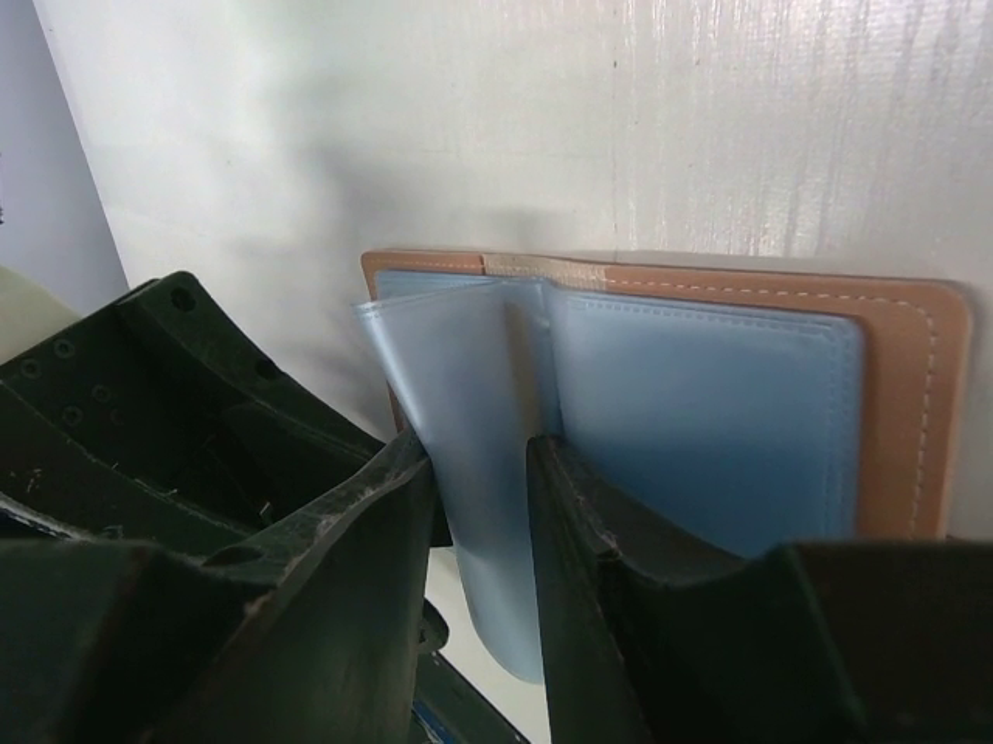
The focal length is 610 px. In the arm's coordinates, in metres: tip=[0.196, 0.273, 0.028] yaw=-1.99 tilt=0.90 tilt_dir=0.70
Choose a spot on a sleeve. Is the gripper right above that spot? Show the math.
Sleeve: at (458, 372)
Spot straight below the gripper: (535, 416)
Gap right in the picture ≈ 0.003 m
Gap up in the picture ≈ 0.025 m
Picture right, in the arm's axes = (cos(yaw), sin(yaw)) = (cos(-1.99), sin(-1.99)) = (-0.407, -0.913)
Picture up, in the arm's axes = (-sin(yaw), cos(yaw)) = (0.913, -0.407)
Move = gap right × picture right + gap up × picture up = 0.003 × (-0.407, -0.913) + 0.025 × (0.913, -0.407) = (0.022, -0.013) m
Goal = tip + move = (0.196, 0.273) + (0.022, -0.013) = (0.218, 0.260) m
Distance to move = √(0.022² + (-0.013)²) = 0.026 m
Lined up (within 0.02 m)? 0.026 ≥ 0.02, so no
